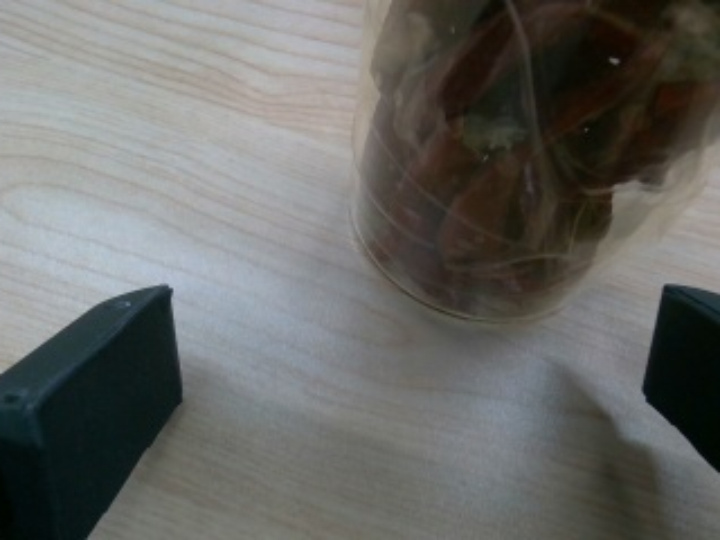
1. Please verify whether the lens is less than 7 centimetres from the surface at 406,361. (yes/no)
No.
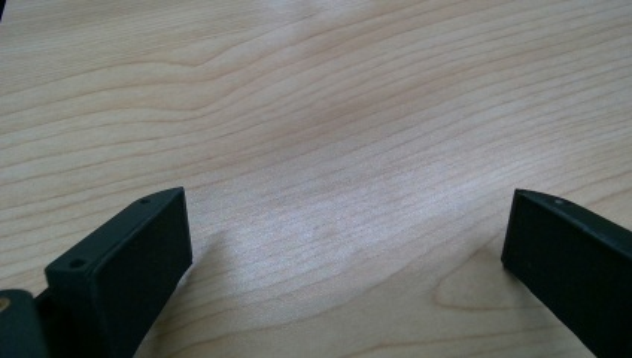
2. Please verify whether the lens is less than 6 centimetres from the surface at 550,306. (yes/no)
No.
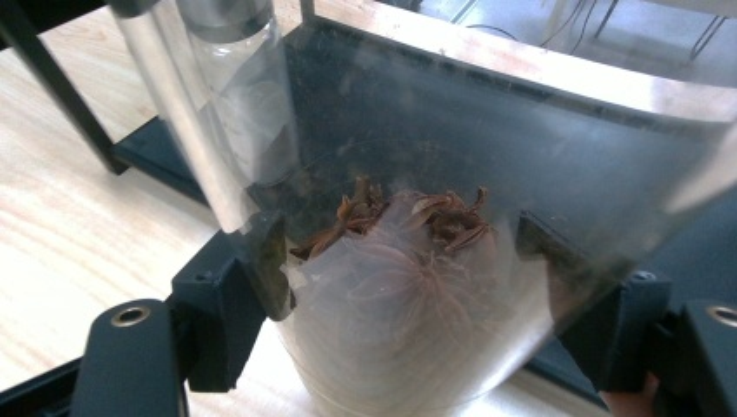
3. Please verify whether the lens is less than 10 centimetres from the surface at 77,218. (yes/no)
No.
